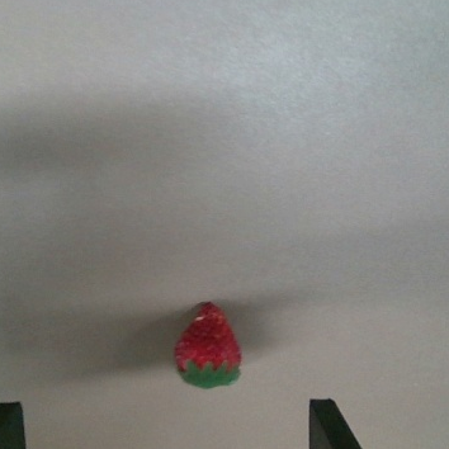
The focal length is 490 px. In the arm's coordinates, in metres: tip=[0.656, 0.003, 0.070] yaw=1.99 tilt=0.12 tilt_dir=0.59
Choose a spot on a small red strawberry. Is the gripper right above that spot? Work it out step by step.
Small red strawberry: pixel (206, 353)
Where the gripper would land: (172, 318)
Gap right in the image ≈ 0.016 m
Gap up in the image ≈ -0.009 m
Image right, in the arm's axes = (cos(yaw), sin(yaw)) = (cos(1.99), sin(1.99)) = (-0.407, 0.913)
Image up, in the arm's axes = (-sin(yaw), cos(yaw)) = (-0.913, -0.407)
Move = gap right × image right + gap up × image up = 0.016 × (-0.407, 0.913) + (-0.009) × (-0.913, -0.407) = (0.002, 0.018) m
New position = tip + move = (0.656, 0.003) + (0.002, 0.018) = (0.658, 0.021) m
Length of the move = √(0.002² + 0.018²) = 0.018 m
Lined up (within 0.02 m)? 0.018 < 0.02, so yes
